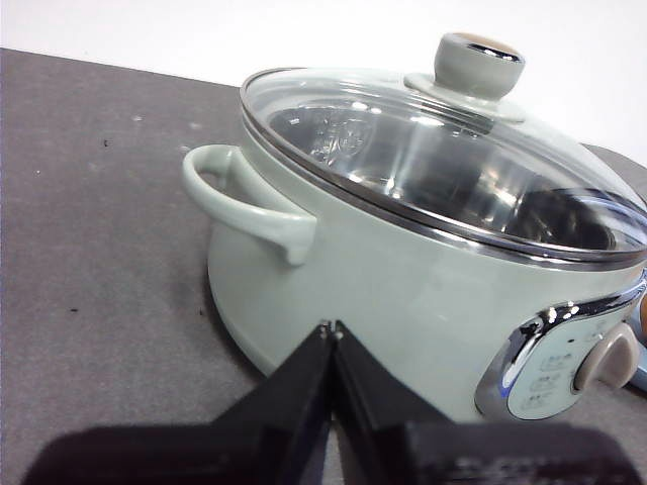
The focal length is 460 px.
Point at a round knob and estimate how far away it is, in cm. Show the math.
Position in the image: (477, 66)
Edges: (437, 53), (517, 79)
Size in the image = sqrt((517 - 437)^2 + (79 - 53)^2) = 84 px
Physical size ≈ 4.3 cm
Distance = focal length * physical size / size in the image = 460 * 4.3 / 84 = 23.5 cm
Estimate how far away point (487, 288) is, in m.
0.183
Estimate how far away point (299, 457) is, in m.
0.082
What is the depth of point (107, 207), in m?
0.372
